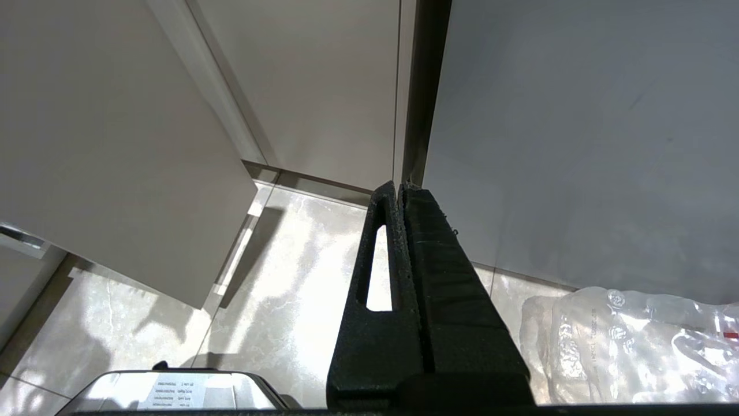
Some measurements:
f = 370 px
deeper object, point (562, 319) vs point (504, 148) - point (562, 319)
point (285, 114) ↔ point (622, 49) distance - 555 millimetres
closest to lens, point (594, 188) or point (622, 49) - point (622, 49)
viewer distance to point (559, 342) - 815 millimetres
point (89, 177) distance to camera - 487 millimetres
